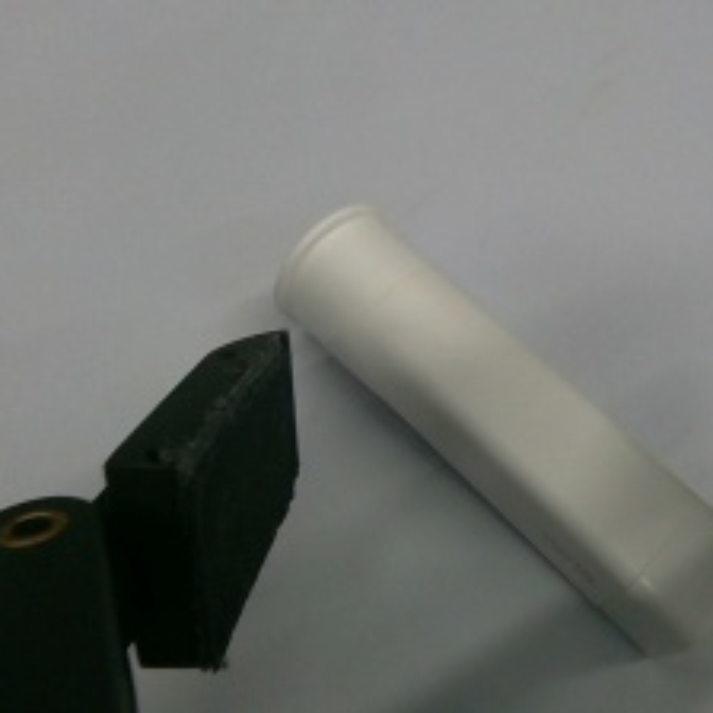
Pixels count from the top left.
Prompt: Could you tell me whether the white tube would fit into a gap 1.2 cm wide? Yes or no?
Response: No.

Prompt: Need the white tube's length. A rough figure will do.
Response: 9 cm.

